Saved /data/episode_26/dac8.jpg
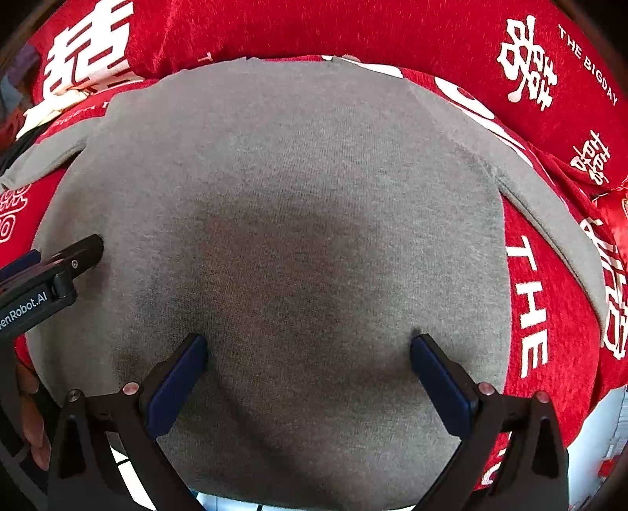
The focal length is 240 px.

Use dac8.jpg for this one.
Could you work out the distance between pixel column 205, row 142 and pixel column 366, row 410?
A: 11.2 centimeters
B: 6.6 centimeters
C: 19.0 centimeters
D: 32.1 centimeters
C
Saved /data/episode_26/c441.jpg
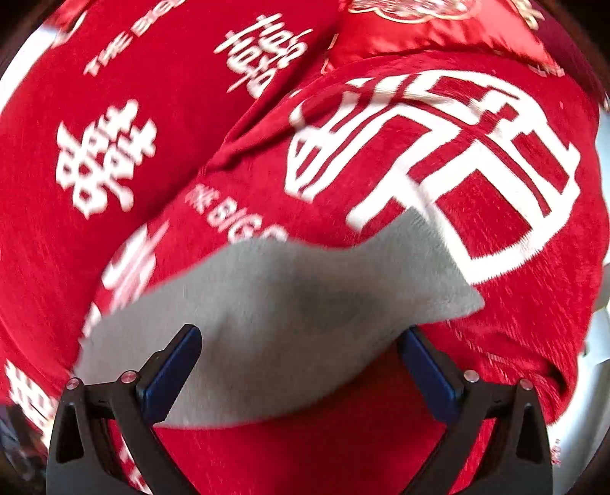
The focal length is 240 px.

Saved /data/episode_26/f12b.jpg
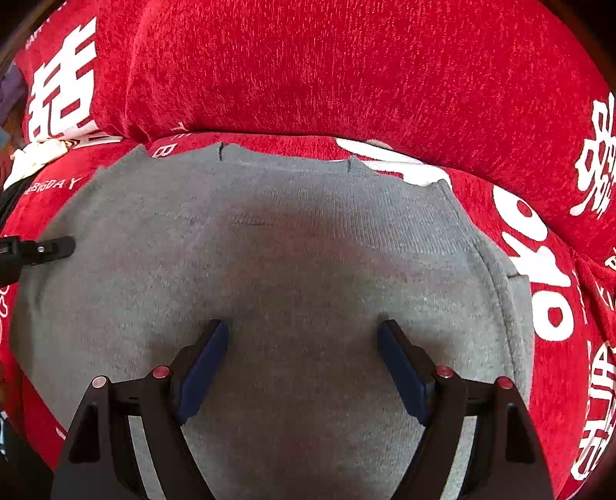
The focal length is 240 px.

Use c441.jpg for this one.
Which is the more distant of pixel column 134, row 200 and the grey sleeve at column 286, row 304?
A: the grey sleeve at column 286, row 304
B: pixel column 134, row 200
B
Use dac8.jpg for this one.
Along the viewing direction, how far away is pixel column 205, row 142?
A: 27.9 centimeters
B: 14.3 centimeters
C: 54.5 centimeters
B
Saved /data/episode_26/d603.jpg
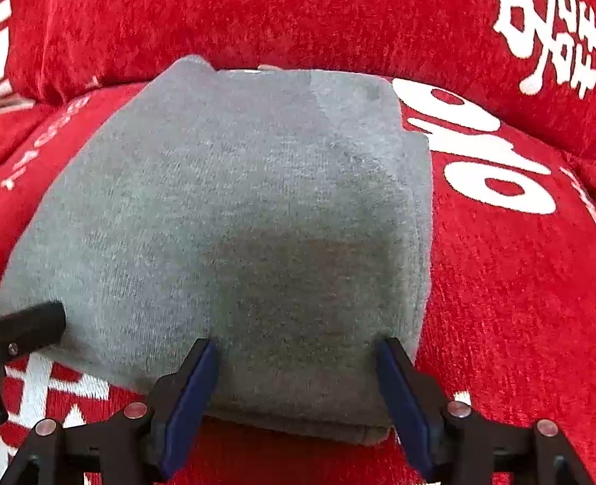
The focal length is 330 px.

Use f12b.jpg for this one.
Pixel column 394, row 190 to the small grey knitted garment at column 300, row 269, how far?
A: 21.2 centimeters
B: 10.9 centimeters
B
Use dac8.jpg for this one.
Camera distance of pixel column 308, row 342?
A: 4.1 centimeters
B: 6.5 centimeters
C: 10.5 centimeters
C
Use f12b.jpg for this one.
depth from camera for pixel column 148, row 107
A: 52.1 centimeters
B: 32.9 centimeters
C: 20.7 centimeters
C
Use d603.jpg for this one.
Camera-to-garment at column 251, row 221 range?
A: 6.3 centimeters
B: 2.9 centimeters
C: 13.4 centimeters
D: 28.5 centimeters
C
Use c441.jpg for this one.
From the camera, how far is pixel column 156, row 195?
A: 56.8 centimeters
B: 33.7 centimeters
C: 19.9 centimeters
B
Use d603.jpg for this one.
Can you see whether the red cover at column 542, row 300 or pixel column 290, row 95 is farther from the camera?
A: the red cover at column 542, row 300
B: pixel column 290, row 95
B
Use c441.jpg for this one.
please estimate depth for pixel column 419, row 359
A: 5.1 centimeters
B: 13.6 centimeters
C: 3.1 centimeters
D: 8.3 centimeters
D
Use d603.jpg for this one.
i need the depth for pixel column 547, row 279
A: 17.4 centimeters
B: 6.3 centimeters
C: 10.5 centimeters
A
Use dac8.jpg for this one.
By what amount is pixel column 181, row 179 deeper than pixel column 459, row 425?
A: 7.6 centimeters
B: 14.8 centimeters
A
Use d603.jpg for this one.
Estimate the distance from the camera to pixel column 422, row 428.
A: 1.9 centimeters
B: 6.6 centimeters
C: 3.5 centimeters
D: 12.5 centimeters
B
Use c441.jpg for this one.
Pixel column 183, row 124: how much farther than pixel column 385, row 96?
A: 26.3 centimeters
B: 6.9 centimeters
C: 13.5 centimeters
C
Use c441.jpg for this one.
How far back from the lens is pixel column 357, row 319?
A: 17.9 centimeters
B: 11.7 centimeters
B
